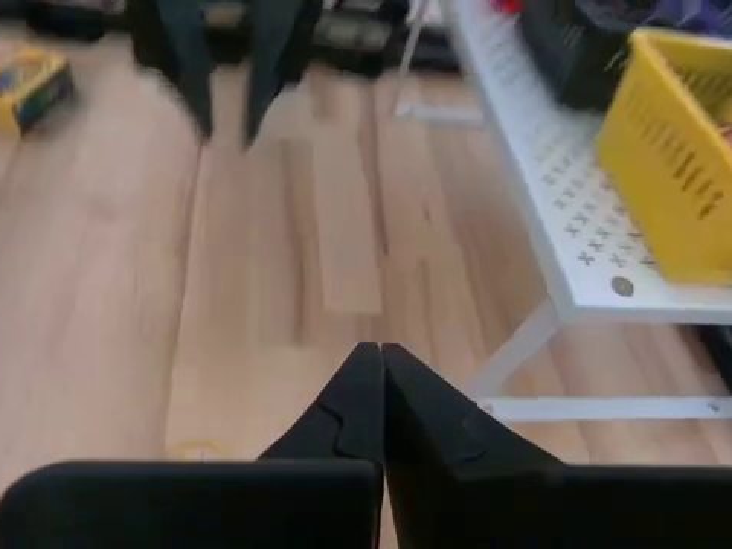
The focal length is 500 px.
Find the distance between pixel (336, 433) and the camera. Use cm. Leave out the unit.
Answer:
6.5
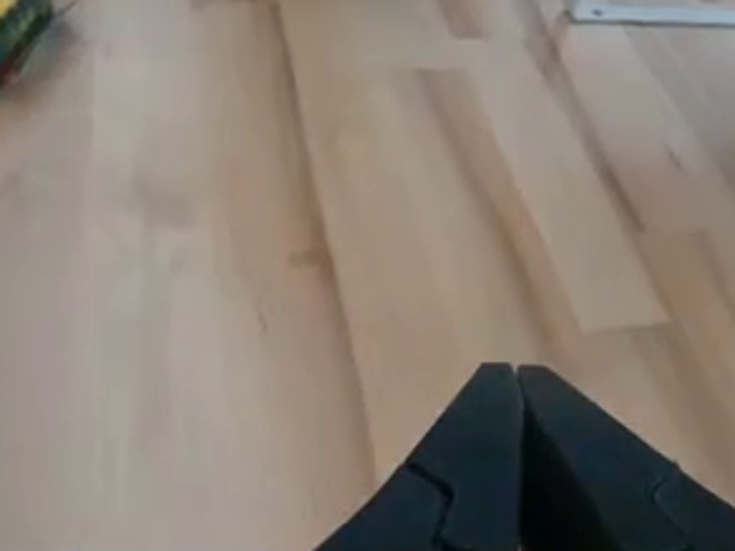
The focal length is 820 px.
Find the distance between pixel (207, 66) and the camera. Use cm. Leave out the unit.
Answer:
40.7
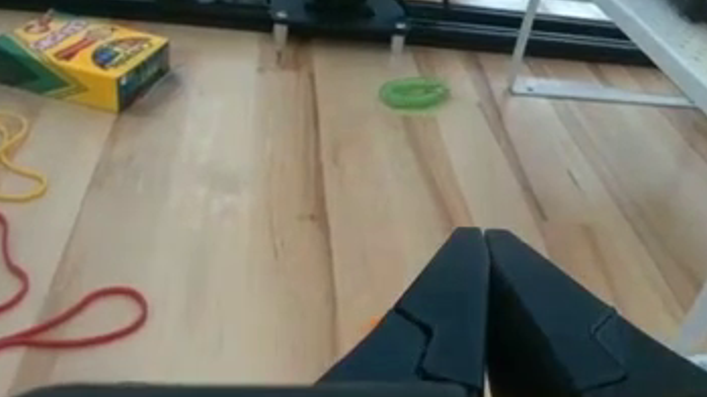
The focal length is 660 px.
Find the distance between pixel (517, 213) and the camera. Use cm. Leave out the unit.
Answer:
43.1
